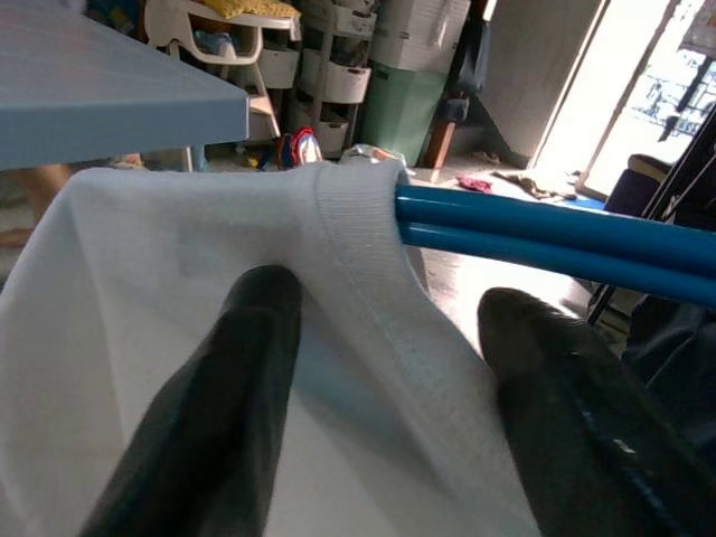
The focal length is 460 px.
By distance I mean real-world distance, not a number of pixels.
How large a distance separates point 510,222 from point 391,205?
20 millimetres

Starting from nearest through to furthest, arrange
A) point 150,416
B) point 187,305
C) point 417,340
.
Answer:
point 150,416 < point 417,340 < point 187,305

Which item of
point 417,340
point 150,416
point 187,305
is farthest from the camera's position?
point 187,305

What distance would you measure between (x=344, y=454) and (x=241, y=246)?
0.055 meters

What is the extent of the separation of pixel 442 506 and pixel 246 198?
78mm

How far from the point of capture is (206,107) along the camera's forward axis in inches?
17.35

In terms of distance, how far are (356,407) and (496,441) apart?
3.2cm

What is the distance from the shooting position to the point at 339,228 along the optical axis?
0.082 metres

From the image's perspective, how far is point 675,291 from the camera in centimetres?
7.3

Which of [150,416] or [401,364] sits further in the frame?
[401,364]

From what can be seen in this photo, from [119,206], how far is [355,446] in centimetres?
8.1

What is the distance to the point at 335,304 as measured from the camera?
3.52 inches

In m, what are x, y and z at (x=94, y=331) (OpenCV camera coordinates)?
(-0.078, 0.018, 0.131)

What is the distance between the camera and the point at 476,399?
8.4 centimetres

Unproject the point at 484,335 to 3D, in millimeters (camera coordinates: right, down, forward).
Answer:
(25, 13, 92)

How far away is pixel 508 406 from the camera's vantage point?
79 mm

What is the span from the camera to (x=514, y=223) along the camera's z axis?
7.6 centimetres

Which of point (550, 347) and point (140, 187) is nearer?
point (550, 347)

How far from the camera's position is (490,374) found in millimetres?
86

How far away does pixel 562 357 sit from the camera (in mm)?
68

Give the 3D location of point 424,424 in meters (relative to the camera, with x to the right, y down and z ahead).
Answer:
(0.012, 0.030, 0.087)

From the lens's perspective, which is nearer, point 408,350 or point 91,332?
point 408,350
